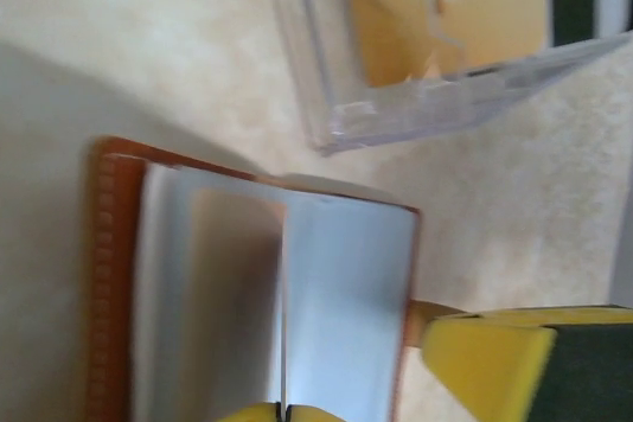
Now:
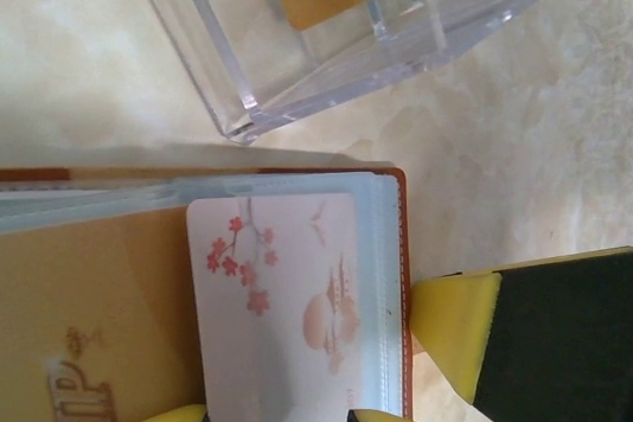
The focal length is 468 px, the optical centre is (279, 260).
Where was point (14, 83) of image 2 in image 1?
[216, 101]
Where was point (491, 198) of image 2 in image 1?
[477, 222]
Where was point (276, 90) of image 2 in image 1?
[351, 123]
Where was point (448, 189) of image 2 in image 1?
[449, 210]
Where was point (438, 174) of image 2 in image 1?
[443, 198]
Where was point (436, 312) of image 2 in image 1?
moved
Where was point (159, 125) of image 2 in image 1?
[283, 137]
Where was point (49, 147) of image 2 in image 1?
[226, 142]
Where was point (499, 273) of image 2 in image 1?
moved
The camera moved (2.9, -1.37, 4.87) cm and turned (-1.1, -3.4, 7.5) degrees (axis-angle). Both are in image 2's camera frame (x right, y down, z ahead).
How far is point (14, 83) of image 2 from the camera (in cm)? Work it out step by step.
Match in image 1: (216, 101)
Lens distortion: small
Without the rotation = (216, 101) rotated by (1.1, 3.4, -7.5) degrees = (223, 100)
Shift in x = 223 - 14 = 209 px
Pixels from centre = 223 - 279 = -56 px
Depth = (focal length * move right - pixels from centre * move ahead) / shift = (468 * 2.9 - (-56) * 4.87) / 209 = (1357.2 - (-272.72)) / 209 = 1629.92 / 209 = 7.8 cm
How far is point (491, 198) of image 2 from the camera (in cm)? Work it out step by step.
Match in image 1: (477, 222)
Lens distortion: small
Without the rotation = (477, 222) rotated by (1.1, 3.4, -7.5) degrees = (504, 184)
Shift in y = 184 - 198 = -14 px
Pixels from centre = 184 - 260 = -76 px
Depth = (focal length * move down - pixels from centre * move ahead) / shift = (468 * (-1.37) - (-76) * 4.87) / (-14) = (-641.16 - (-370.12)) / (-14) = -271.04 / (-14) = 19.4 cm
